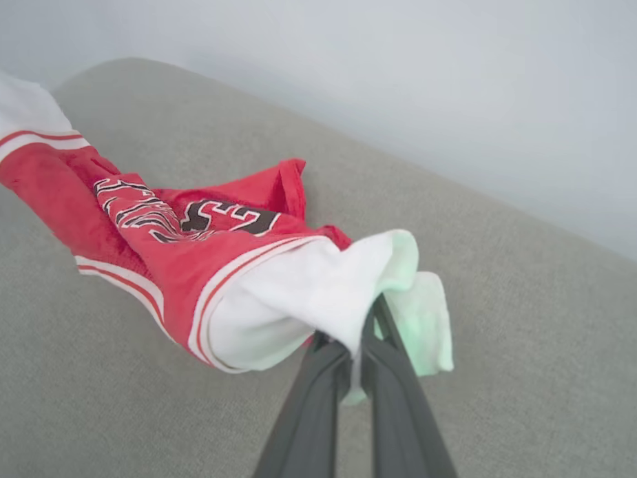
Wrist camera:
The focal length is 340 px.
Pixel [103, 23] has a depth from the camera of 780 mm.
From the camera's viewpoint, the farther of pixel [107, 308] and pixel [335, 144] is pixel [335, 144].
The scene depth at pixel [151, 75] is 587 mm.
Depth comparison of pixel [140, 147] and pixel [594, 248]: the farther is pixel [140, 147].
Seen from the camera, pixel [630, 237] lies at a depth of 476 mm.
The distance of pixel [335, 144] from pixel [151, 75] is about 354 mm.
